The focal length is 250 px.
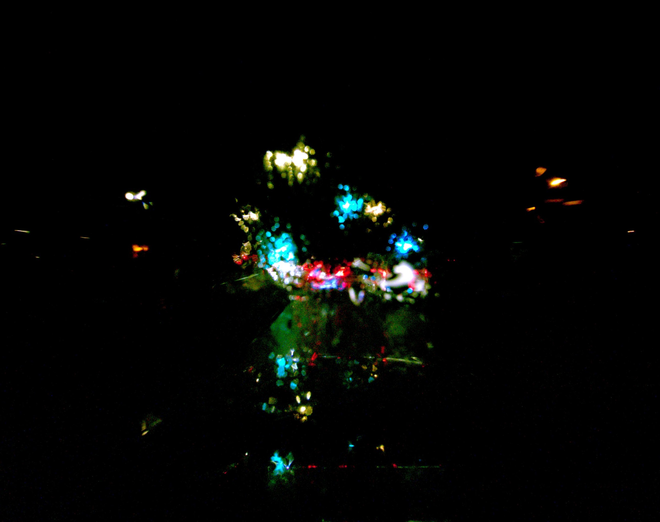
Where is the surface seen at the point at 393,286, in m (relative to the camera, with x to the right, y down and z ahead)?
(2.00, 0.91, 8.40)

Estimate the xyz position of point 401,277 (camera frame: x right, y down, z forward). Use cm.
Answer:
(226, 62, 839)

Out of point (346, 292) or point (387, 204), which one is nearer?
point (346, 292)

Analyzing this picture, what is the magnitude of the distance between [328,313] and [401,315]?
3212 mm

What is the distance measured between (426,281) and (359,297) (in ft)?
11.0

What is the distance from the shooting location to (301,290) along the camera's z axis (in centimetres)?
1028

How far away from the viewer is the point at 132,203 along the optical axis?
20.4 metres

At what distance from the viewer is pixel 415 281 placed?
8.39 m

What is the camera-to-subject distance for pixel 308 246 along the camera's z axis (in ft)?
227

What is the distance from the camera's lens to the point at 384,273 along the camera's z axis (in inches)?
334

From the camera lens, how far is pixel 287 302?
9.59 meters

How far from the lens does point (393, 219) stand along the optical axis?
16.9m

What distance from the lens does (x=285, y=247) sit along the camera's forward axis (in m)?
16.0

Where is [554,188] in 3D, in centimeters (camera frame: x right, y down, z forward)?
(1213, -388, 1364)

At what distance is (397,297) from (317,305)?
345 cm

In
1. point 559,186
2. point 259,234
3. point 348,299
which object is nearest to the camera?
point 348,299

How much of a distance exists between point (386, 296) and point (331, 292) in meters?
2.71

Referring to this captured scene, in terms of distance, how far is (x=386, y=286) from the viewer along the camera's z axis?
8386mm

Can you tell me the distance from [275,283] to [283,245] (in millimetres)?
3774

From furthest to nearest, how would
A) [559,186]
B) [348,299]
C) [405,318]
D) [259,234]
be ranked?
1. [259,234]
2. [559,186]
3. [348,299]
4. [405,318]

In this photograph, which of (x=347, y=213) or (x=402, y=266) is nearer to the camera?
(x=402, y=266)

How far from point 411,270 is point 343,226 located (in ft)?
165

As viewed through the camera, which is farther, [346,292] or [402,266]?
[346,292]
